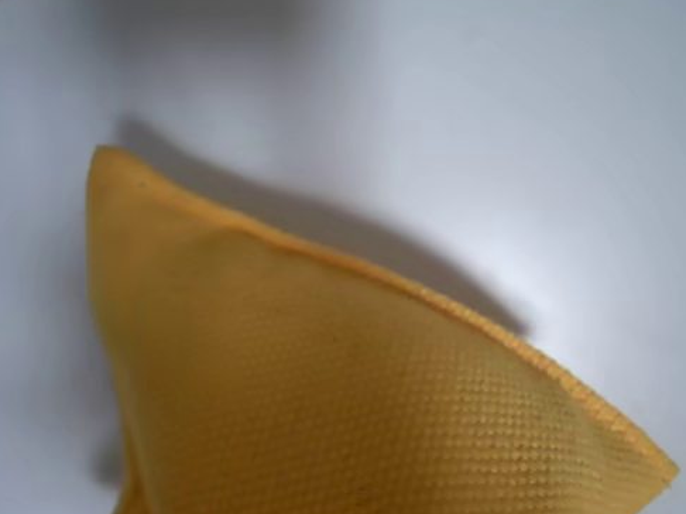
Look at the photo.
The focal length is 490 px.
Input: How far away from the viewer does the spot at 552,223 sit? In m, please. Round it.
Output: 0.12 m
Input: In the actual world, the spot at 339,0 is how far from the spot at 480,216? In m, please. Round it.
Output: 0.06 m
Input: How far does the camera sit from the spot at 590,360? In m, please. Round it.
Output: 0.13 m
